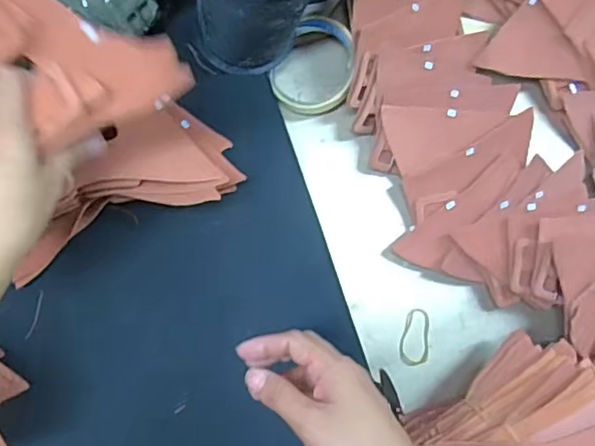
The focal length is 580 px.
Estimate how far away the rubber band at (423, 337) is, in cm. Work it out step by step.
Opposite edges: (414, 308), (414, 367)
True span ≈ 5.8 cm
Span in pixels = 367 − 308 = 59 px
Distance from the camera = focal length × true span / span in pixels = 580 × 5.8 / 59 = 57.0 cm
